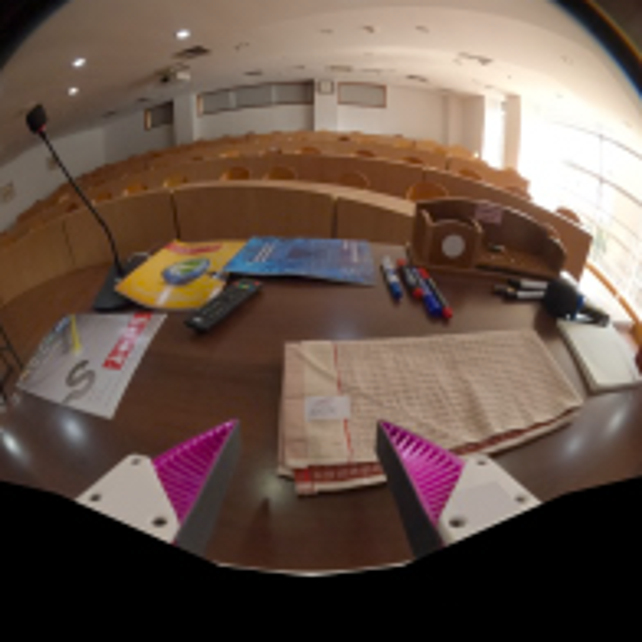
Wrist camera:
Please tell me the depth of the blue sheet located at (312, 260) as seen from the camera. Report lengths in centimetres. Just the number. 56
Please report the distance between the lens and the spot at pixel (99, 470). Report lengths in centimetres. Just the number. 20
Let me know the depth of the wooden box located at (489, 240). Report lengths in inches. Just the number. 23
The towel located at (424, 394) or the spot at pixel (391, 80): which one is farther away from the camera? spot at pixel (391, 80)
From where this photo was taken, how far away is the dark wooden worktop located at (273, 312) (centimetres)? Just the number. 44
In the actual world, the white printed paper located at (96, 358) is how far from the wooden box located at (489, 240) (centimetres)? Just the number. 84
